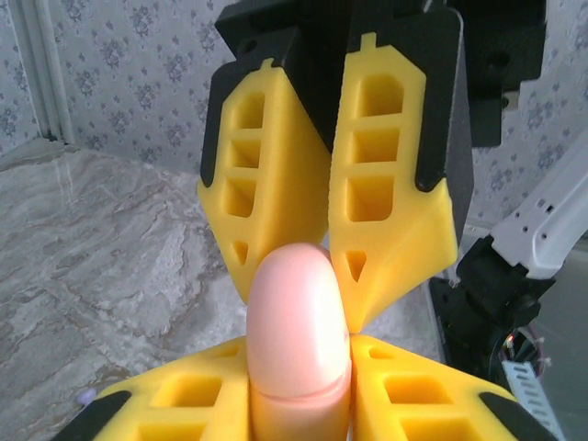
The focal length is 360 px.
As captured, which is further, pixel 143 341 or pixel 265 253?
pixel 143 341

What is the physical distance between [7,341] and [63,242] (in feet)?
0.500

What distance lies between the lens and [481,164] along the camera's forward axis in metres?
0.676

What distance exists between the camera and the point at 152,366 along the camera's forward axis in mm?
369

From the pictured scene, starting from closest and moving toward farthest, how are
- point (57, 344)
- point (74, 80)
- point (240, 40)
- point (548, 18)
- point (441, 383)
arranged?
point (441, 383)
point (240, 40)
point (57, 344)
point (548, 18)
point (74, 80)

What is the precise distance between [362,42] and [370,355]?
0.073m

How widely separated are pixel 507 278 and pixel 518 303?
2.9 cm

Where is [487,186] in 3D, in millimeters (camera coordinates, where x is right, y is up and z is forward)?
(368, 68, 698)

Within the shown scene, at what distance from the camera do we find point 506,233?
1.248 feet

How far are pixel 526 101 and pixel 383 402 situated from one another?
0.701 metres

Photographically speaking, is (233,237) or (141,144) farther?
(141,144)

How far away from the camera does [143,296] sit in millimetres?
435

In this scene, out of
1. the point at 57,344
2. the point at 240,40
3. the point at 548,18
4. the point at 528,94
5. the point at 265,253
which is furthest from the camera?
the point at 528,94

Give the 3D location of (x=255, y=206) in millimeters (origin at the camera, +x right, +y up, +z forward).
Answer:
(-11, 4, 94)

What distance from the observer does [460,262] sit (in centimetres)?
42.7

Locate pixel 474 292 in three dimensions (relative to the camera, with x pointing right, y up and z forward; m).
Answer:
(0.201, -0.082, 0.410)

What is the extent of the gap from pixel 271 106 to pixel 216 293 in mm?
396

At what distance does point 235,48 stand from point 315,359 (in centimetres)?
10.2

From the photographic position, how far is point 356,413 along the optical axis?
67 millimetres

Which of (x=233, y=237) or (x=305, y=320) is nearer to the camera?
(x=305, y=320)

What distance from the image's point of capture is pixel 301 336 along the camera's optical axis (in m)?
0.065

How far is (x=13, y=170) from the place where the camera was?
0.579 metres

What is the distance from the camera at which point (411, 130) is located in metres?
0.076
